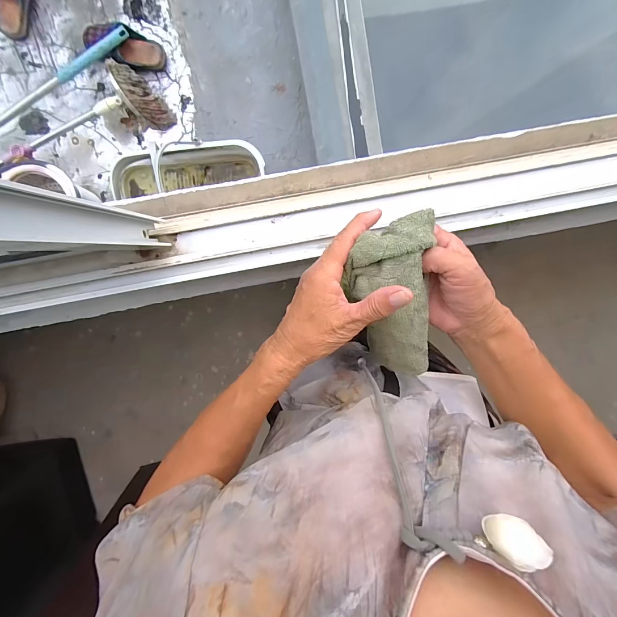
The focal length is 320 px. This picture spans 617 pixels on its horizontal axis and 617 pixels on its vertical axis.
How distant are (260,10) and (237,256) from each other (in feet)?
4.072

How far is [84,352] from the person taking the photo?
119.6cm

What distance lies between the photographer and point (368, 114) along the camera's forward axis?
1.062m

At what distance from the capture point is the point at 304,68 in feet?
3.445

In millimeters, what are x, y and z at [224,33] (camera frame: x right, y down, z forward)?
(-298, -974, 1132)

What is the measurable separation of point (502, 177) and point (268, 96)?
1050mm

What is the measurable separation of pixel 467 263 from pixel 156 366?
1263 mm

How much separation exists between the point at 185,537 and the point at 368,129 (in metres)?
1.177

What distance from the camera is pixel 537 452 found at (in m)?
0.238

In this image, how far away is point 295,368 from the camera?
11.14 inches

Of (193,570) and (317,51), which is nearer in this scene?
(193,570)

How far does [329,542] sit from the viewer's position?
18.5 centimetres

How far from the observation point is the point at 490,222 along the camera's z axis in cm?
40.4

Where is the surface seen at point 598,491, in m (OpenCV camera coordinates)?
(0.265, 0.167, 0.291)

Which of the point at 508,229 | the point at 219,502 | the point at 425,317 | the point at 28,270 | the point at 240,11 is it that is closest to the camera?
the point at 219,502

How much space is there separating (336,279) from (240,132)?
112.2cm

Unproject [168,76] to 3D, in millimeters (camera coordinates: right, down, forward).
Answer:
(-493, -814, 1123)

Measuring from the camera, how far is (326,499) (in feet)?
0.684

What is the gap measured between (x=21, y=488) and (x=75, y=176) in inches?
42.94

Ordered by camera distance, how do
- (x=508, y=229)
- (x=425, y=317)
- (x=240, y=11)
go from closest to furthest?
(x=425, y=317) → (x=508, y=229) → (x=240, y=11)

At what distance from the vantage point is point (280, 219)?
1.283 feet

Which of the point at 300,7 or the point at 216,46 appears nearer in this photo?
the point at 300,7

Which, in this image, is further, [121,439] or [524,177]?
[121,439]
